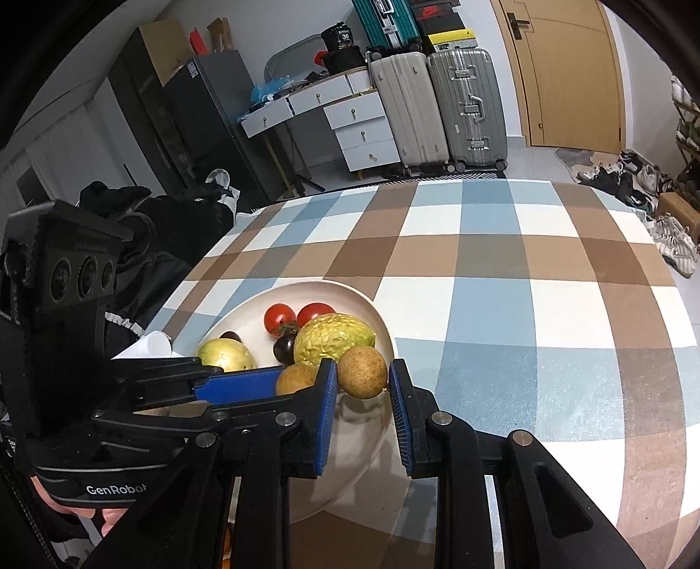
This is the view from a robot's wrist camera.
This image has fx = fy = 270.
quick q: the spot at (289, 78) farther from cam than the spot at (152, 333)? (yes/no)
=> yes
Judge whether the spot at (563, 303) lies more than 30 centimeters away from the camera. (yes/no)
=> no
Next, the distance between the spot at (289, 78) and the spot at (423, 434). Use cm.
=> 232.1 centimeters
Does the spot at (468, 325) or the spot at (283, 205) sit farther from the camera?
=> the spot at (283, 205)
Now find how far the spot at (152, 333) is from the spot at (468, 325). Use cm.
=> 35.5 centimeters
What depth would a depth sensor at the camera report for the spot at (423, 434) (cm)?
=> 7.0 centimeters
